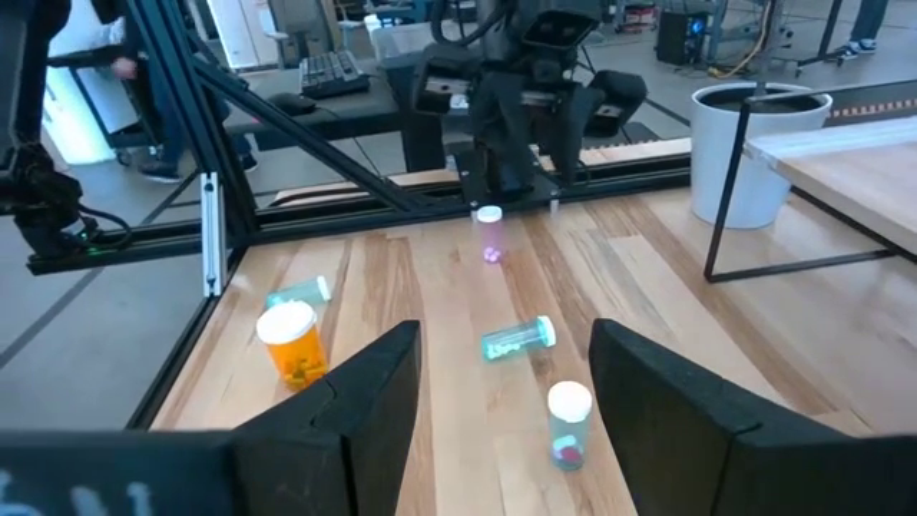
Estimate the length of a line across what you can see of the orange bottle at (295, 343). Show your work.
Physical size ≈ 4.1 cm
Endpoints: (271, 357), (317, 331)
Size in pixels = √((317 - 271)² + (357 - 331)²) = 53 px
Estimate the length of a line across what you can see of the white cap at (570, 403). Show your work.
Physical size ≈ 2.5 cm
Endpoints: (570, 381), (570, 422)
Size in pixels = 422 - 381 = 41 px
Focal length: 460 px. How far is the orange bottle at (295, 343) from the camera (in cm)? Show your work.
Depth = focal length · physical size / size in pixels = 460 · 4.1 / 53 = 35.6 cm
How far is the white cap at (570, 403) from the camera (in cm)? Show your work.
Depth = focal length · physical size / size in pixels = 460 · 2.5 / 41 = 28.0 cm
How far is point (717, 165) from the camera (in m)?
0.513
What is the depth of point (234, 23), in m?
4.124
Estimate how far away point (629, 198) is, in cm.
63.4
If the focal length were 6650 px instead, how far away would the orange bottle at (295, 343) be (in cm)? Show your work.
Depth = focal length · physical size / size in pixels = 6650 · 4.1 / 53 = 514.4 cm
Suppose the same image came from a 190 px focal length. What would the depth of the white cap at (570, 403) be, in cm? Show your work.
Depth = focal length · physical size / size in pixels = 190 · 2.5 / 41 = 11.6 cm
